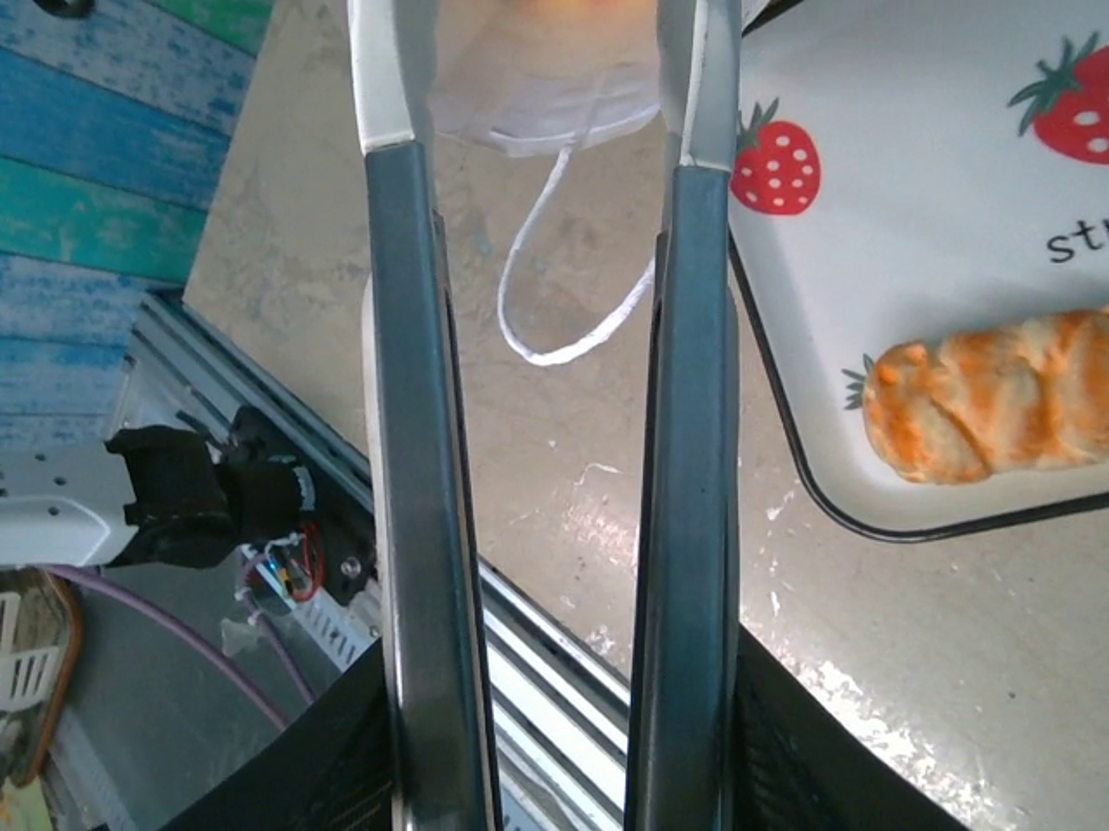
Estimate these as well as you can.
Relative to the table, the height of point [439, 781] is 0.297m.
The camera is 0.351m above the table.
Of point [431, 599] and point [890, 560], point [890, 560] is lower.
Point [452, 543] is 0.294m above the table.
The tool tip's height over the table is 0.268m.
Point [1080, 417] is 0.049m above the table.
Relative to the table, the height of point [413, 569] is 0.296m.
